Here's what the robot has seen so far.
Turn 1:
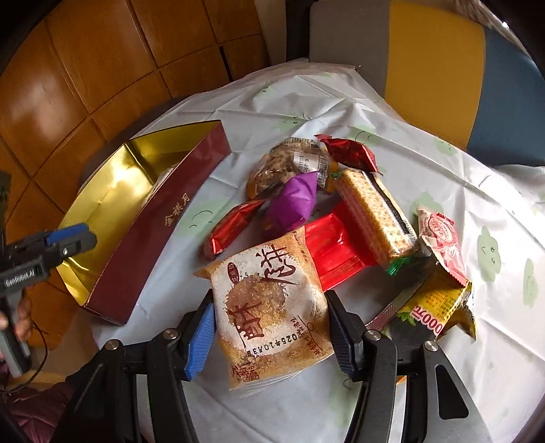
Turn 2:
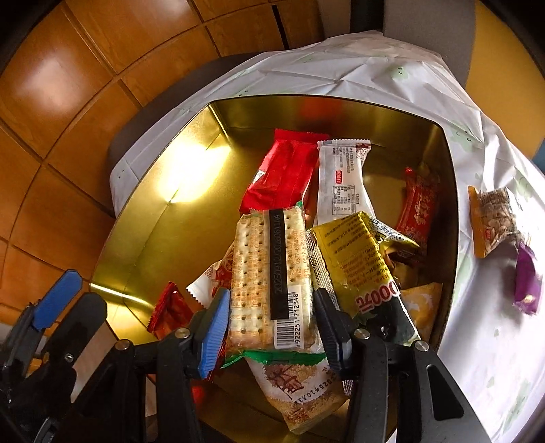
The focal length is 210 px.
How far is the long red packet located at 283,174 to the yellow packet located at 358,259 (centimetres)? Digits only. 10.7
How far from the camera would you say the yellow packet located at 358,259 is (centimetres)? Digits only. 10.8
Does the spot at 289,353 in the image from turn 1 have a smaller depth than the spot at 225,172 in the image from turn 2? yep
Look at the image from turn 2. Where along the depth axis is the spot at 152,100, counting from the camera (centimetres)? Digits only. 51.5
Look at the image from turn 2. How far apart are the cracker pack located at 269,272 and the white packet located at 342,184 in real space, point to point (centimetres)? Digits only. 9.2
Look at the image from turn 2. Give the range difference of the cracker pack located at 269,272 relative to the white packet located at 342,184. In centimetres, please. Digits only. -4.0
